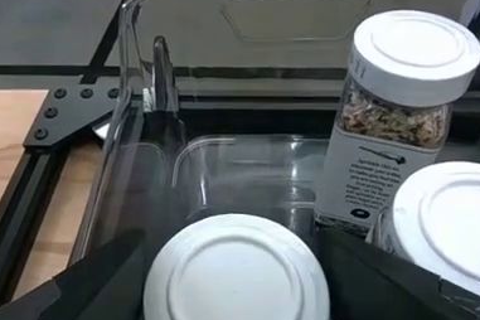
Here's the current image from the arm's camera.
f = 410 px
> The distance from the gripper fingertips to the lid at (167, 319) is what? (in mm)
32 millimeters.
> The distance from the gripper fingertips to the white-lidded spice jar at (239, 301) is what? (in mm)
26 millimeters.
